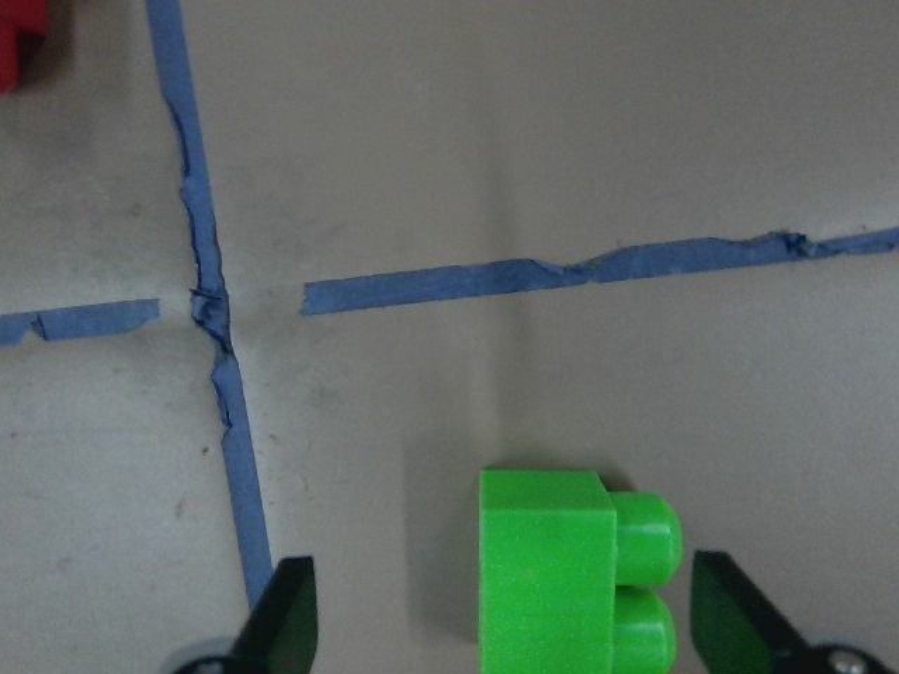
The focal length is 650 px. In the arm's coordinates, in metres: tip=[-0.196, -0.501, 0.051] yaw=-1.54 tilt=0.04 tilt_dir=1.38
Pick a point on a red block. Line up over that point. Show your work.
Red block: at (14, 34)
Spot straight below the gripper: (498, 539)
Error right in the image ≈ -0.133 m
Error up in the image ≈ 0.143 m
Image right, in the arm's axes = (cos(yaw), sin(yaw)) = (cos(-1.54), sin(-1.54)) = (0.031, -1.000)
Image up, in the arm's axes = (-sin(yaw), cos(yaw)) = (1.000, 0.031)
Move = error right * image right + error up * image up = -0.133 * (0.031, -1.000) + 0.143 * (1.000, 0.031) = (0.139, 0.137) m
New position = tip + move = (-0.196, -0.501) + (0.139, 0.137) = (-0.057, -0.364) m
Length of the move = sqrt(0.139^2 + 0.137^2) = 0.195 m
Lined up already (within 0.02 m)? 0.195 >= 0.02, so no
